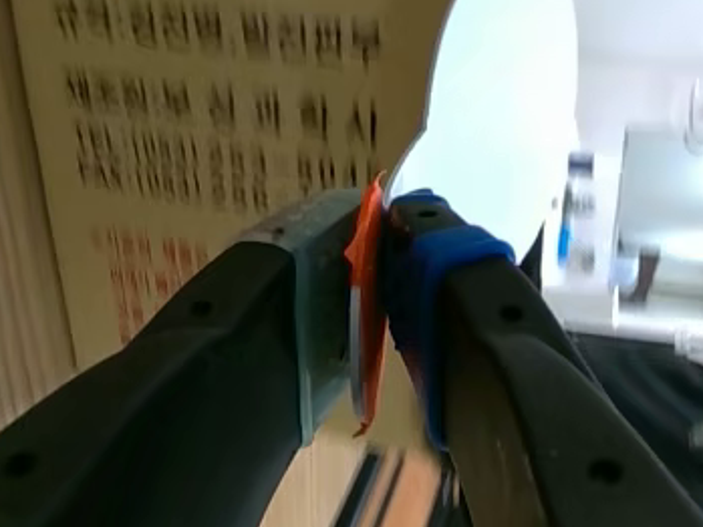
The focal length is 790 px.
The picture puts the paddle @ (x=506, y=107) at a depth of 155 millimetres.
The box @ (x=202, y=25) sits 158 millimetres from the camera.
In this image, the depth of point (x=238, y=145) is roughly 168 millimetres.
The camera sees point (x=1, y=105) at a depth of 181 millimetres.
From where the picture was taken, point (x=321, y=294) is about 104 millimetres away.
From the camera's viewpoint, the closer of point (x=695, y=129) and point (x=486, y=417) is point (x=486, y=417).
